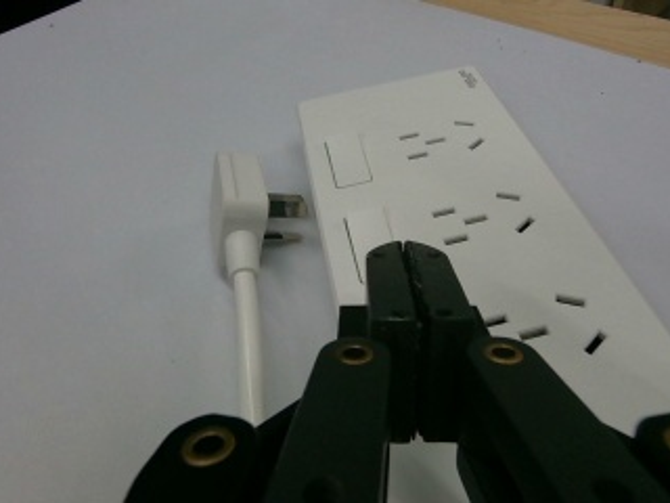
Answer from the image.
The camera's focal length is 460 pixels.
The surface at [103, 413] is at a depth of 15.5 cm.
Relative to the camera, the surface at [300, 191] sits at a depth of 20.9 cm.
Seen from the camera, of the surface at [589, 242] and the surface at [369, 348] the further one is the surface at [589, 242].
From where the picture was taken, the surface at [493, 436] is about 6.1 cm away.
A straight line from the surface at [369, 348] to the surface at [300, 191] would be 14.5 cm long.
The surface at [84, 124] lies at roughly 27.3 cm from the camera.
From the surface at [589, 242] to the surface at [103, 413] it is 16.6 cm.
